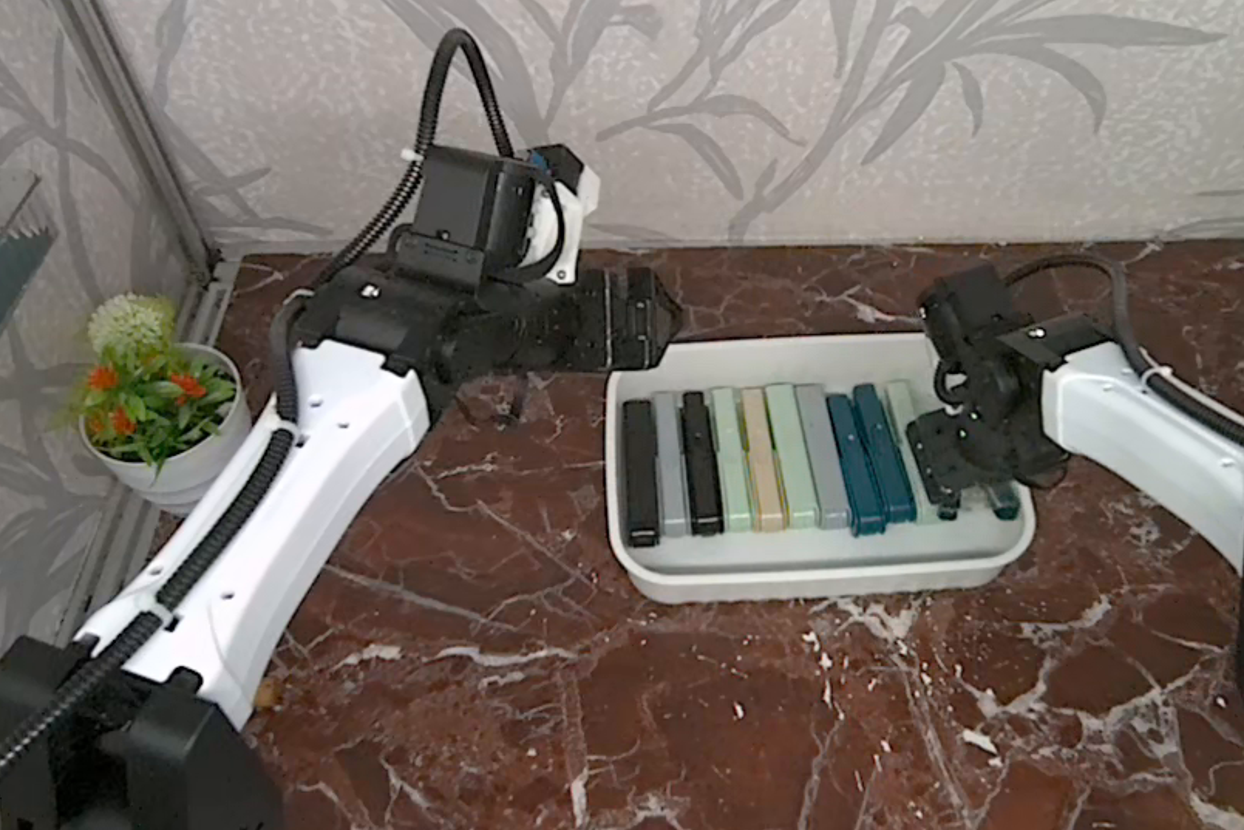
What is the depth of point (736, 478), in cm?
101.0
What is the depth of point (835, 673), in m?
0.93
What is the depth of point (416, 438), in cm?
56.7
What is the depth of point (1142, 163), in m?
1.20
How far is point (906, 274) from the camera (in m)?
1.22
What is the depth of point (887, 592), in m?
0.96
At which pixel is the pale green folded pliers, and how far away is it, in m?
(784, 405), 1.060 m
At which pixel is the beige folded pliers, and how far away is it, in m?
(768, 506), 0.991 m
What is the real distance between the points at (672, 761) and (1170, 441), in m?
0.47
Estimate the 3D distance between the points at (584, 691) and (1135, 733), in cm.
43.8
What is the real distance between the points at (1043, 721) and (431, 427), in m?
0.58
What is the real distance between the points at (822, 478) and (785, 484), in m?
0.03
